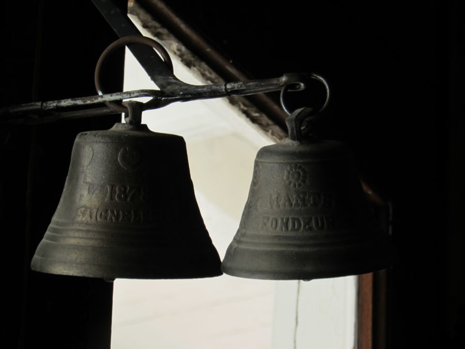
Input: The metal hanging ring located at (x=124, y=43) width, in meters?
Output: I'd say 0.051m.
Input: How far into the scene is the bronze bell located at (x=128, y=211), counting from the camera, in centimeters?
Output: 70.4cm or so.
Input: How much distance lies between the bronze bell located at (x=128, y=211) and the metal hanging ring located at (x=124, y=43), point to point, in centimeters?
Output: They're about 11.6cm apart.
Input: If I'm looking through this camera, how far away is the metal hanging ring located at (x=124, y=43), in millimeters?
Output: Its depth is about 715mm.
